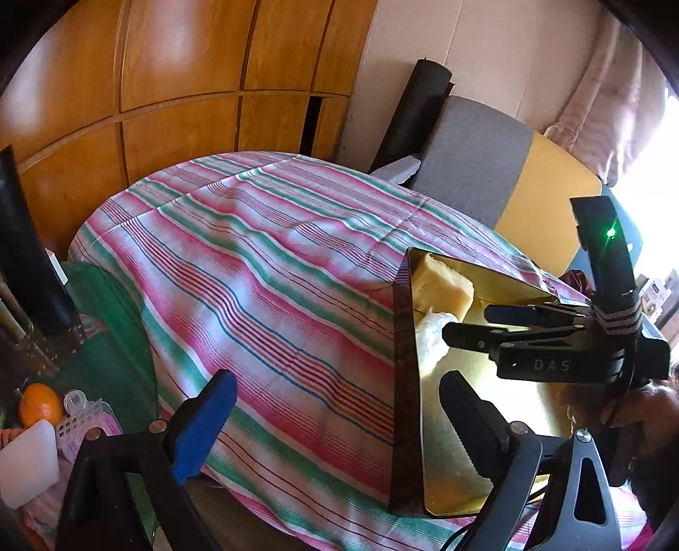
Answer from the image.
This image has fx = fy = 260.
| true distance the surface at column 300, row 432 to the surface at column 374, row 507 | 8.4 centimeters |
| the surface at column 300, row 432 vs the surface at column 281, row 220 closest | the surface at column 300, row 432 |
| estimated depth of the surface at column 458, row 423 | 8.7 centimeters |
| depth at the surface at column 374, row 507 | 14.5 centimeters |
